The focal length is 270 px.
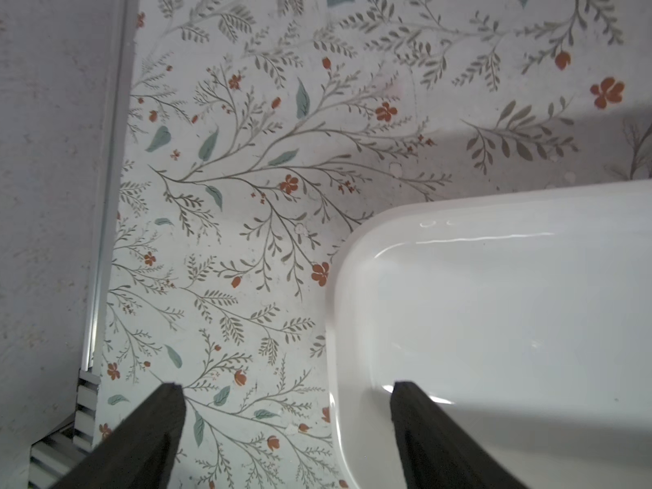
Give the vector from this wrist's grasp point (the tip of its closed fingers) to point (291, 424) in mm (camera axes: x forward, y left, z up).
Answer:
(139, 20, -95)

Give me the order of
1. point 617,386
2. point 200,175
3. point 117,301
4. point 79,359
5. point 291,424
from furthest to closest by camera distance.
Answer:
point 79,359
point 117,301
point 200,175
point 291,424
point 617,386

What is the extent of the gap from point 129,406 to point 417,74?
0.398 metres

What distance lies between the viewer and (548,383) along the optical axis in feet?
0.624

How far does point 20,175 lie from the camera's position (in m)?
0.253

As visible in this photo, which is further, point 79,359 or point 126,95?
point 79,359

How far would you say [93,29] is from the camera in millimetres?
294

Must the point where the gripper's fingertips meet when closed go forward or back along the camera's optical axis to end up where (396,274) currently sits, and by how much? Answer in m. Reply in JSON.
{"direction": "forward", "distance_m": 0.116}

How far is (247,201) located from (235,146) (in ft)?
0.163

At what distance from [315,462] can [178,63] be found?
368 mm

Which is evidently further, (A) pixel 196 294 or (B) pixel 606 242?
(A) pixel 196 294

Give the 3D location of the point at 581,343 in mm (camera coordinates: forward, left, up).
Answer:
(187, -155, -57)

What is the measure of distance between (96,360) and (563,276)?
450 mm

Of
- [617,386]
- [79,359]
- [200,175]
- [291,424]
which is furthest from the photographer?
[79,359]

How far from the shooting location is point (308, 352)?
23.1 centimetres

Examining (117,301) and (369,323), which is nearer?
(369,323)

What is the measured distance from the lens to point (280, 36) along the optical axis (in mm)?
236

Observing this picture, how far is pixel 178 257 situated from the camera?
10.31 inches

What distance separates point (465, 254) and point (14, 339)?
1.506ft

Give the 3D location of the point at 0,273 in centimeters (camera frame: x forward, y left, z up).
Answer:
(25.3, 34.3, -2.9)

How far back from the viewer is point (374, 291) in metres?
0.215

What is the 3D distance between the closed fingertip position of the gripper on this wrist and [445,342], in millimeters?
143

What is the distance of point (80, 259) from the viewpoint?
0.324 metres

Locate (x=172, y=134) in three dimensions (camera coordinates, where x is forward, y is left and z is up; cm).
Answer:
(26.3, 15.6, 10.5)

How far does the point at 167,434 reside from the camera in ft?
0.233

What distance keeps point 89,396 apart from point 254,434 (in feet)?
0.741

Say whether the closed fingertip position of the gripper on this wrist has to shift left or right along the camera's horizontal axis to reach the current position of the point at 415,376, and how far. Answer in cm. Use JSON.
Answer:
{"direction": "right", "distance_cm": 7.4}
